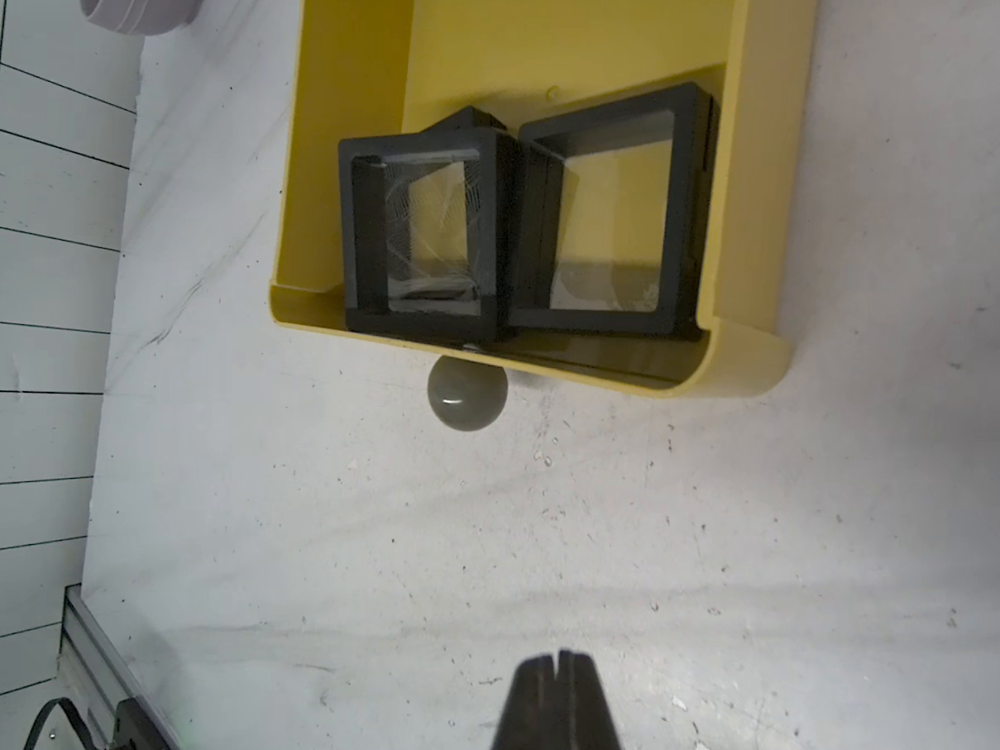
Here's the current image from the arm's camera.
### The grey knob located at (466, 392): how wide? Roughly is fine.
~3 cm

### Looking at this photo, what's the depth of the grey knob located at (466, 392)? Roughly is fine.
~19 cm

